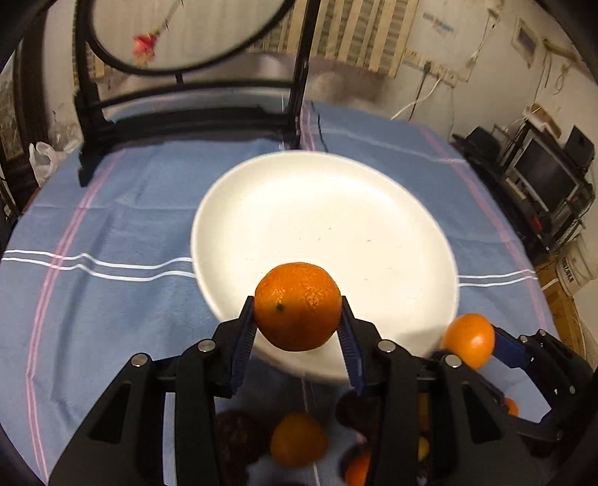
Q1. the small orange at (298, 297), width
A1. Approximately 1.6 inches.

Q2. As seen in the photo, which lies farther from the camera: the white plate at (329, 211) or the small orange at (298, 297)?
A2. The white plate.

